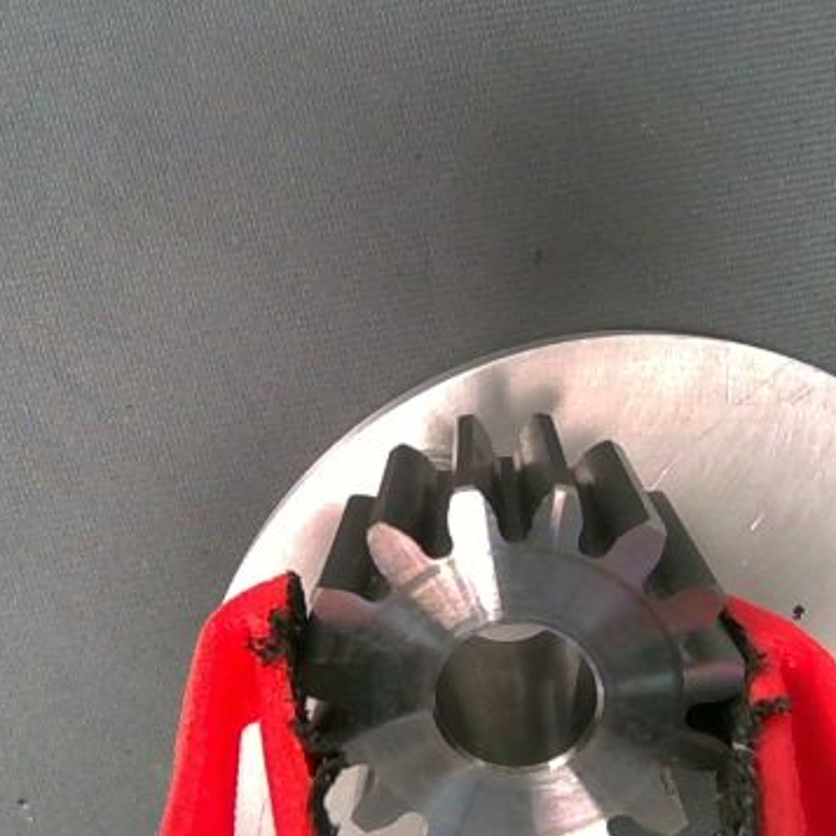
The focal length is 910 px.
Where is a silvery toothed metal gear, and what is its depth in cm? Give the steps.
Location: (516, 649)
Opposite edges: (314, 596), (714, 702)
Size in the image = √((714 - 314)² + (702 - 596)²) = 414 px
Real size ≈ 3.8 cm
Distance from the camera = focal length · real size / size in the image = 910 · 3.8 / 414 = 8.4 cm
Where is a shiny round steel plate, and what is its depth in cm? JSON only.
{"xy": [823, 509], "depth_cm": 13.5}
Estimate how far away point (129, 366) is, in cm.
13.1
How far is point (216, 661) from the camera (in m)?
0.081
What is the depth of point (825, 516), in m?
0.135
